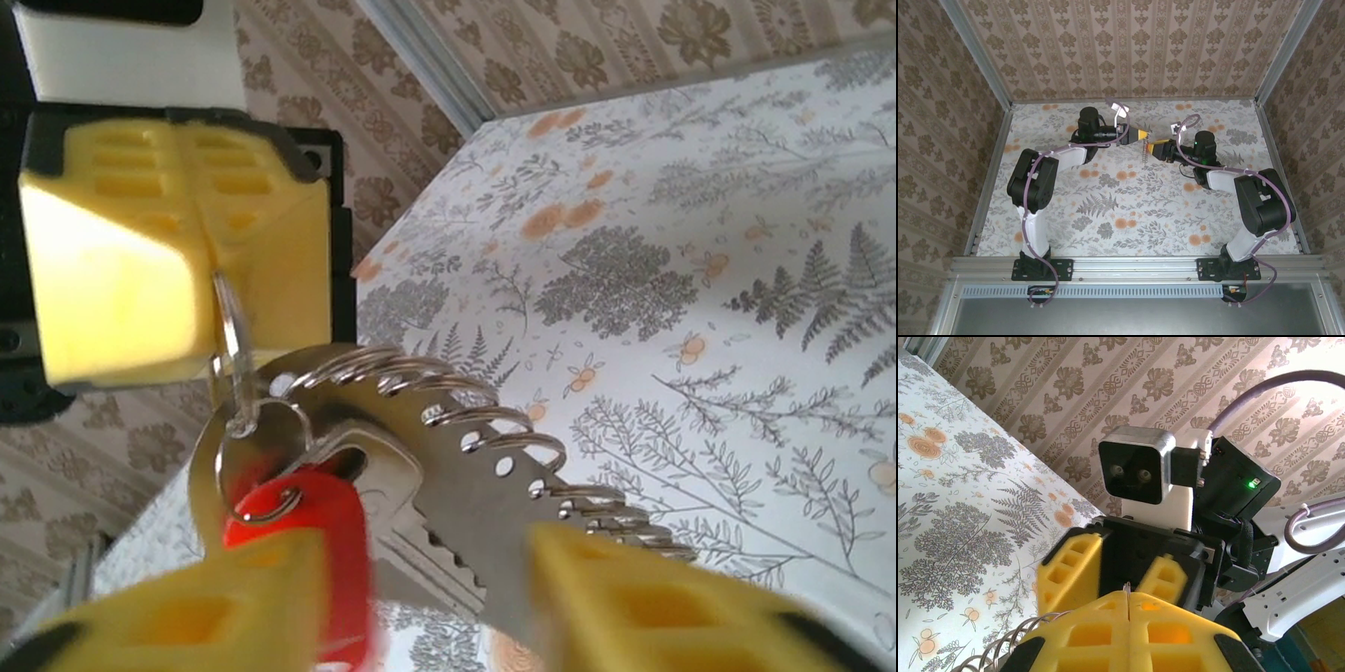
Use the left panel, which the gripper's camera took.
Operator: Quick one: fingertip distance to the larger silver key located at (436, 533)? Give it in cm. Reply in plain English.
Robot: The distance from the fingertips to the larger silver key located at (436, 533) is 1.8 centimeters.
